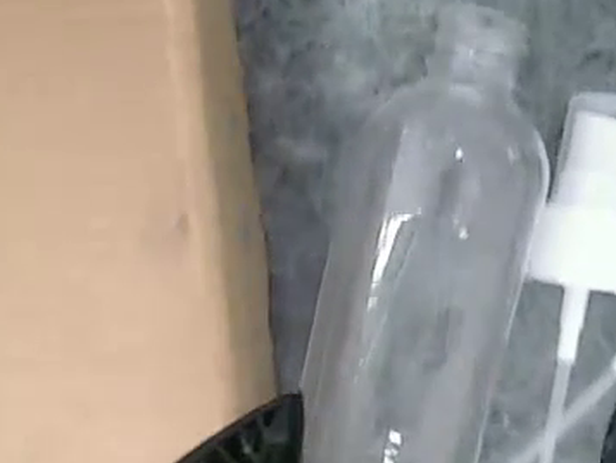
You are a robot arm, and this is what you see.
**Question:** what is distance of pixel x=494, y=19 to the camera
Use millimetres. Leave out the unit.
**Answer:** 183

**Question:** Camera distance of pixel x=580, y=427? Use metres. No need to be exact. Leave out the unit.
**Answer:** 0.18

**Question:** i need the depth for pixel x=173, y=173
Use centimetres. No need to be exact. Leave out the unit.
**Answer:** 20

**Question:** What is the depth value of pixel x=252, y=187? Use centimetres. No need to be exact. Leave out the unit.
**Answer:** 18

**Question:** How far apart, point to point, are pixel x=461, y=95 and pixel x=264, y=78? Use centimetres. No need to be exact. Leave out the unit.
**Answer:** 5

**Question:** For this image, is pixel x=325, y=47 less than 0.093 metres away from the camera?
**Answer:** no

